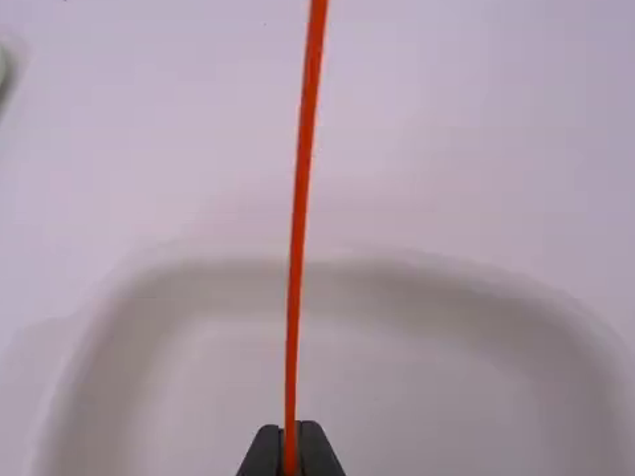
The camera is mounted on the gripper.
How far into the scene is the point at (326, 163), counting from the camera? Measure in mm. 252
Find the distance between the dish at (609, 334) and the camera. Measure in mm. 205
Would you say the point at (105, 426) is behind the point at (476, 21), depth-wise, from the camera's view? no
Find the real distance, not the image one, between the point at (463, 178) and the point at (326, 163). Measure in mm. 63
